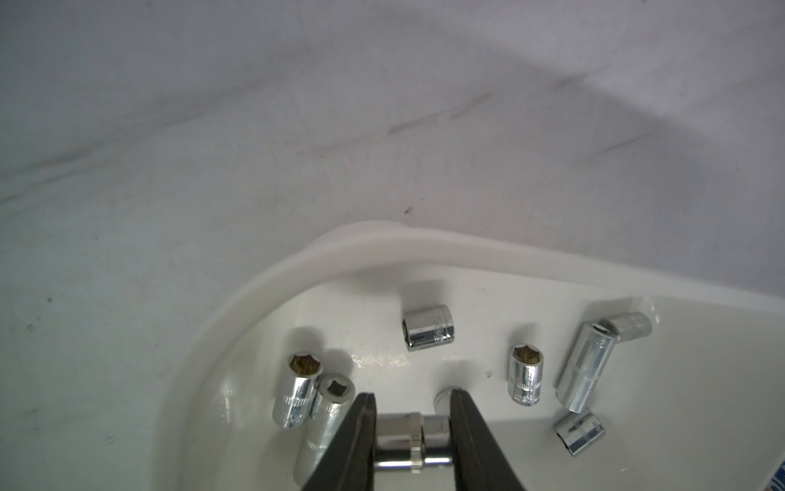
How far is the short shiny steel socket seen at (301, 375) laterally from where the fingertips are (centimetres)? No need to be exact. Just about 4 cm to the left.
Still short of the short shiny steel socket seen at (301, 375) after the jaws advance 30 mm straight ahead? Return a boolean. false
